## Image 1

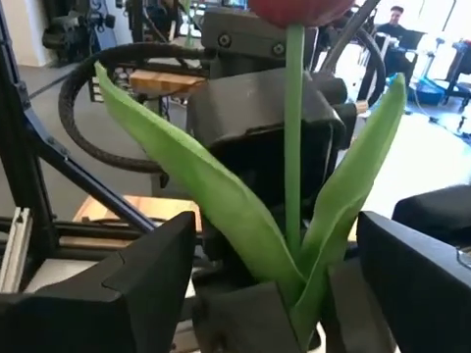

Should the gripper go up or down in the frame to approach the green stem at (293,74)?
Up
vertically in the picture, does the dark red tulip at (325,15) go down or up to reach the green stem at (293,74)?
Down
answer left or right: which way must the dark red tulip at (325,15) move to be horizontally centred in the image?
Left
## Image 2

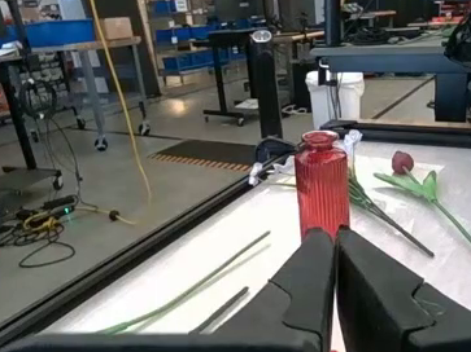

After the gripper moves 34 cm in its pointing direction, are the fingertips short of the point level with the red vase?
No
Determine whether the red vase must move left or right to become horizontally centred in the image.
Left
